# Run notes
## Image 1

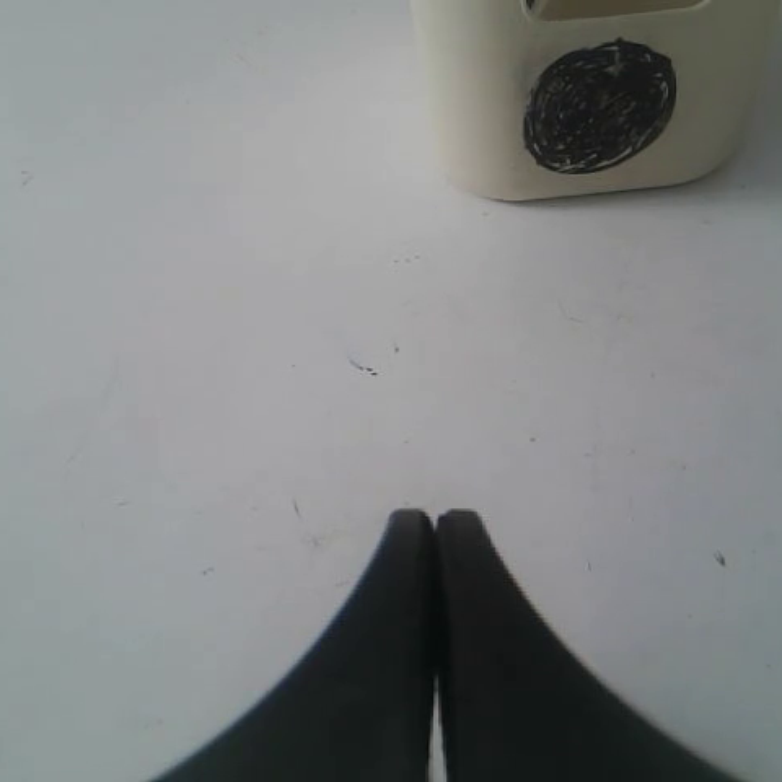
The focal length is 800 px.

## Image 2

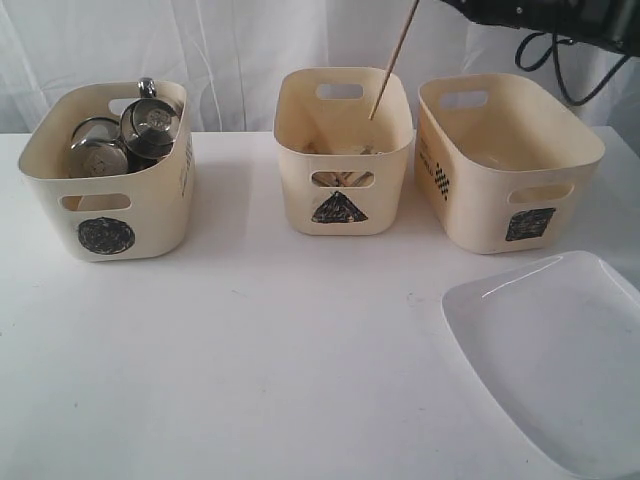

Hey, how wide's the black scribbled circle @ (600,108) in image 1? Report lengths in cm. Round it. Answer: About 6 centimeters
